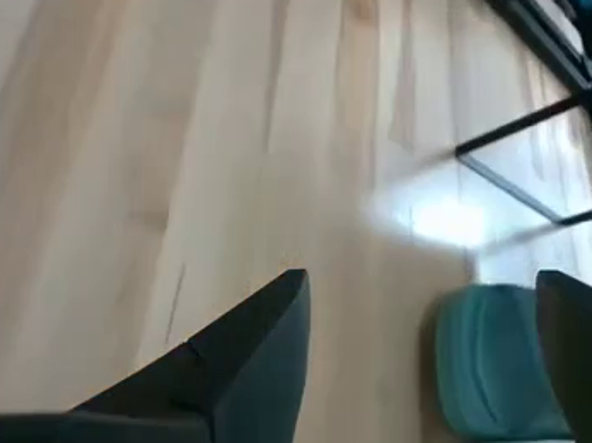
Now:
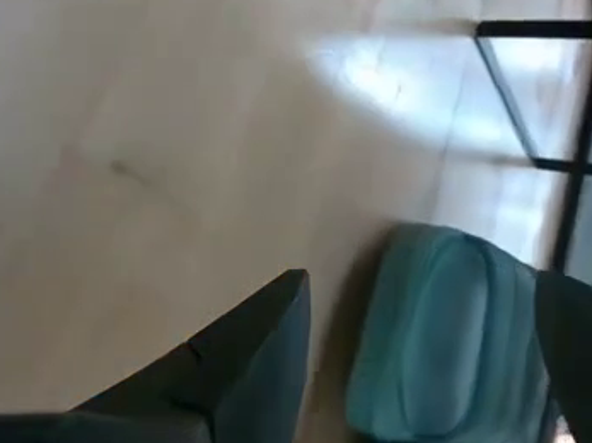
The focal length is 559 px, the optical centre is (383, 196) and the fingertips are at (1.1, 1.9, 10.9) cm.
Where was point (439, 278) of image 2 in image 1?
[487, 321]
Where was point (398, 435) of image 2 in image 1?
[493, 430]
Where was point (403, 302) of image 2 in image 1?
[457, 338]
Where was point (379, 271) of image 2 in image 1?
[436, 328]
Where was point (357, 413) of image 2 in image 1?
[455, 420]
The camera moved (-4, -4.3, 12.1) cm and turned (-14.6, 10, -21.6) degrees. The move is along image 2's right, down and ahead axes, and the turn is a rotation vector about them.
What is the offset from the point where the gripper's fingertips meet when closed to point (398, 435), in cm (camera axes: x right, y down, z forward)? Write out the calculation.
In image 1: (493, 430)
Lens distortion: small
Corrected for the turn = (493, 430) rotated by (14.6, -10, 21.6) degrees = (331, 282)
Shift in y = 282 − 435 = -153 px
Pixels from centre = 282 − 196 = 86 px
Depth = (focal length × move down − pixels from centre × move ahead) / shift = (559 × (-4.3) − 86 × 12.1) / (-153) = (-2403.7 − 1040.6) / (-153) = -3444.3 / (-153) = 22.5 cm
Right of the camera = (x − centre x) × depth / focal length = (398 − 383) × 22.5 / 559 = 0.6 cm
Down from the camera = (y − centre y) × depth / focal length = (435 − 196) × 22.5 / 559 = 9.6 cm
From the fingertips = (right, down, depth) − fingertips = (0.6, 9.6, 22.5) − (1.1, 1.9, 10.9) = (-0.5, 7.7, 11.6) cm
Between the fingers? no
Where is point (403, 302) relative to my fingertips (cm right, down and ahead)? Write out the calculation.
In image 1: (457, 338)
Lens distortion: small
Corrected for the turn = (457, 338) rotated by (14.6, -10, 21.6) degrees = (331, 194)
Shift in y = 194 − 302 = -108 px
Pixels from centre = 194 − 196 = -2 px
Depth = (focal length × move down − pixels from centre × move ahead) / shift = (559 × (-4.3) − (-2) × 12.1) / (-108) = (-2403.7 − (-24.2)) / (-108) = -2379.5 / (-108) = 22.0 cm
Right of the camera = (x − centre x) × depth / focal length = (403 − 383) × 22.0 / 559 = 0.8 cm
Down from the camera = (y − centre y) × depth / focal length = (302 − 196) × 22.0 / 559 = 4.2 cm
From the fingertips = (right, down, depth) − fingertips = (0.8, 4.2, 22.0) − (1.1, 1.9, 10.9) = (-0.3, 2.3, 11.1) cm
Between the fingers? no
